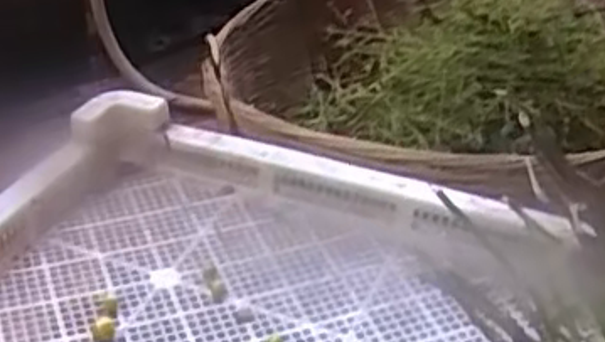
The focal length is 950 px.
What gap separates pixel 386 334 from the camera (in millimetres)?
675

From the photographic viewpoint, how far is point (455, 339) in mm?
668

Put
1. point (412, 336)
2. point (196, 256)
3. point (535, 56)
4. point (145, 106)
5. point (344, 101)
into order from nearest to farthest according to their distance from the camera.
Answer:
point (412, 336) → point (196, 256) → point (145, 106) → point (535, 56) → point (344, 101)

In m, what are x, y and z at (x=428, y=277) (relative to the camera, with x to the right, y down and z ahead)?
(0.094, 0.079, 0.715)

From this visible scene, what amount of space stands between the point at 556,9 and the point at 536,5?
2.5cm

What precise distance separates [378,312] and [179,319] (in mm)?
145

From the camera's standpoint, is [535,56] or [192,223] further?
[535,56]

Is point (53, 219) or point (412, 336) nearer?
point (412, 336)

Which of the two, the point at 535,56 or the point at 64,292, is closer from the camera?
the point at 64,292

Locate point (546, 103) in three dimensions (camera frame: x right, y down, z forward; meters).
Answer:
(0.261, -0.072, 1.030)

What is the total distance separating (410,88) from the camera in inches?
42.43

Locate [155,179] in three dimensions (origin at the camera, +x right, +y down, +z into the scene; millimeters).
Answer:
(-129, 7, 832)

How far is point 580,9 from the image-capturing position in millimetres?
1041

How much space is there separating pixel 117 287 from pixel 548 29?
0.557 m

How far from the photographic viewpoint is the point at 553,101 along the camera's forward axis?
3.365 ft

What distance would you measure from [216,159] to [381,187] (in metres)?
0.153

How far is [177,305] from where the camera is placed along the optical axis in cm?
70.1

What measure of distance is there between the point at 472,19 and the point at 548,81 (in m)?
0.107

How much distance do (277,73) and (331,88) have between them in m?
0.119

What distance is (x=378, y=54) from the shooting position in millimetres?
1184

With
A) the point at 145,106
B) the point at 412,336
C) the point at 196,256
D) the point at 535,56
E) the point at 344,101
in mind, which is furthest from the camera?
the point at 344,101

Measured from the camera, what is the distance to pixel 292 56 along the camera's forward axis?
1316 millimetres

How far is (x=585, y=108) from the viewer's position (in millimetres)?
1027
